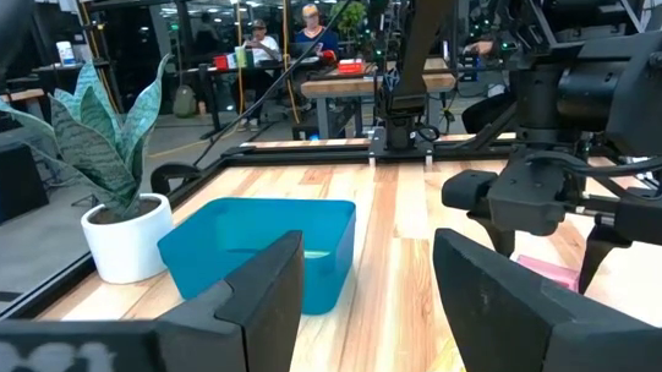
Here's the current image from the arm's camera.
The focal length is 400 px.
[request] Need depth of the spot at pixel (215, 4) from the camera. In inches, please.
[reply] Its depth is about 167.3 inches.
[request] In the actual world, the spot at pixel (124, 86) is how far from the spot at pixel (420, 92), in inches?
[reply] Looks like 183.8 inches.
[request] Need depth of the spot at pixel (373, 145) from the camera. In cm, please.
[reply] I'd say 79.8 centimetres.
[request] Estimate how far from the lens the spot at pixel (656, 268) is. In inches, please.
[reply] Estimated at 15.5 inches.
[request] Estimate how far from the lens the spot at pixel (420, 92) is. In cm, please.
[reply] I'd estimate 68.9 centimetres.
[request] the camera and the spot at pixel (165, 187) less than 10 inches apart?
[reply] Nope.
